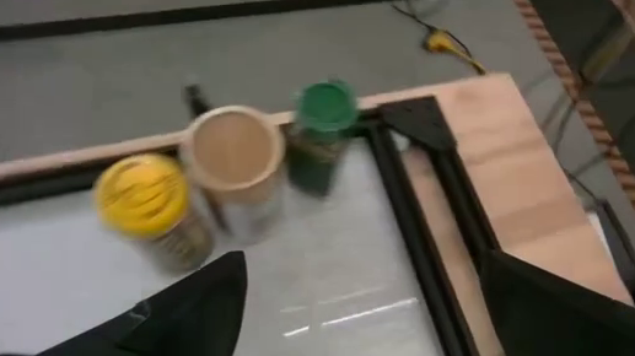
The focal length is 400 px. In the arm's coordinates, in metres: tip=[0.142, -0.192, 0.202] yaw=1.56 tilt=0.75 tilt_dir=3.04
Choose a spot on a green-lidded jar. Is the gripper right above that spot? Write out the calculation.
Green-lidded jar: pixel (328, 113)
Spot straight below the gripper: (324, 334)
Gap right in the picture ≈ -0.005 m
Gap up in the picture ≈ 0.134 m
Picture right, in the arm's axes = (cos(yaw), sin(yaw)) = (cos(1.56), sin(1.56)) = (0.011, 1.000)
Picture up, in the arm's axes = (-sin(yaw), cos(yaw)) = (-1.000, 0.011)
Move = gap right * picture right + gap up * picture up = -0.005 * (0.011, 1.000) + 0.134 * (-1.000, 0.011) = (-0.134, -0.004) m
Goal = tip + move = (0.142, -0.192) + (-0.134, -0.004) = (0.008, -0.196) m
Distance to move = sqrt((-0.134)^2 + (-0.004)^2) = 0.134 m
Lined up (within 0.02 m)? 0.134 >= 0.02, so no
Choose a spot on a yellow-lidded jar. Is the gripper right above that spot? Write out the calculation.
Yellow-lidded jar: pixel (143, 198)
Spot straight below the gripper: (324, 334)
Gap right in the picture ≈ -0.114 m
Gap up in the picture ≈ 0.067 m
Picture right, in the arm's axes = (cos(yaw), sin(yaw)) = (cos(1.56), sin(1.56)) = (0.011, 1.000)
Picture up, in the arm's axes = (-sin(yaw), cos(yaw)) = (-1.000, 0.011)
Move = gap right * picture right + gap up * picture up = -0.114 * (0.011, 1.000) + 0.067 * (-1.000, 0.011) = (-0.068, -0.113) m
Goal = tip + move = (0.142, -0.192) + (-0.068, -0.113) = (0.074, -0.305) m
Distance to move = sqrt((-0.068)^2 + (-0.113)^2) = 0.132 m
Lined up (within 0.02 m)? 0.132 >= 0.02, so no
